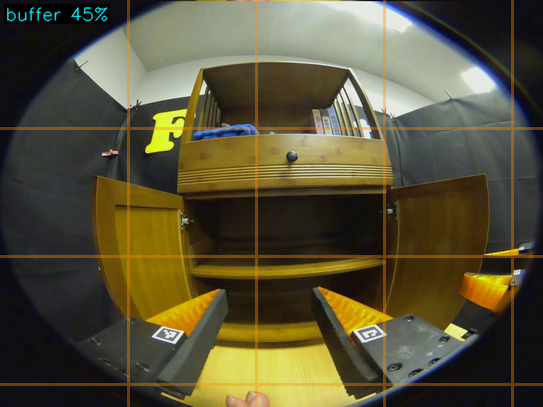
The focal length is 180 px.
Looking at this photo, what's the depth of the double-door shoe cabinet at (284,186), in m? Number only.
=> 0.409
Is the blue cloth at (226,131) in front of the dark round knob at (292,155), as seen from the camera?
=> No
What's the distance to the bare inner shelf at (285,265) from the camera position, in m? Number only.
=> 0.464
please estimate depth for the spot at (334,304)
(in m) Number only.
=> 0.106
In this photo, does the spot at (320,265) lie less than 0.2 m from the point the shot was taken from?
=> No
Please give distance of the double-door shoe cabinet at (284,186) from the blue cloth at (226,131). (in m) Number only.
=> 0.253
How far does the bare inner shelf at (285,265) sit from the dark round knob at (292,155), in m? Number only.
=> 0.323
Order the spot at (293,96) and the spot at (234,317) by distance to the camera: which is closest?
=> spot at (234,317)
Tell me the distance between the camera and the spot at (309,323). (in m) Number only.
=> 0.505
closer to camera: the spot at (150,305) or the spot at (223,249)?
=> spot at (150,305)
